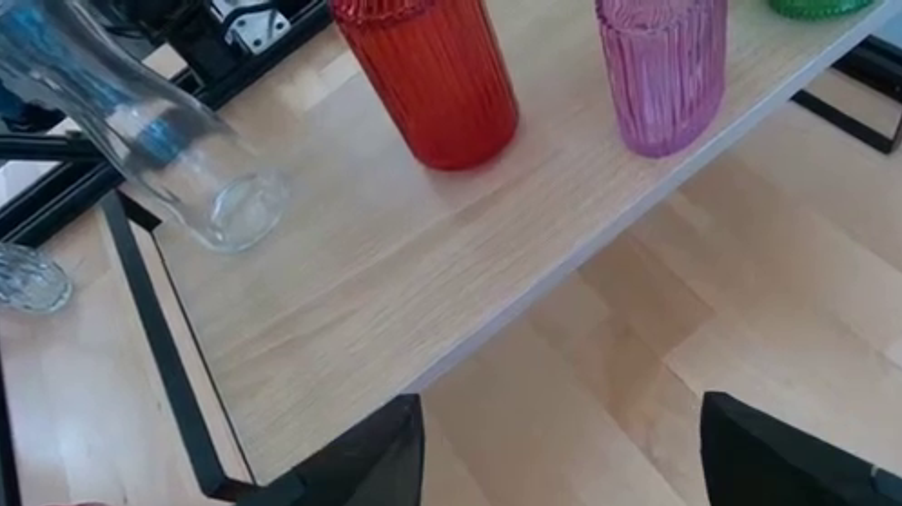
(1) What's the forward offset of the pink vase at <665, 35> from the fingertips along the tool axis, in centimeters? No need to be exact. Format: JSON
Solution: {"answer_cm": 14}
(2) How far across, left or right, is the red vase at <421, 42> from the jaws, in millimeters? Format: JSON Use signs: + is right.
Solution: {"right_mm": -41}
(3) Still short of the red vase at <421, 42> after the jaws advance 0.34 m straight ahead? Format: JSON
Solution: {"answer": false}
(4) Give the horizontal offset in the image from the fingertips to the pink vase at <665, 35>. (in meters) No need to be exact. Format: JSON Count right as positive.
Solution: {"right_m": 0.05}
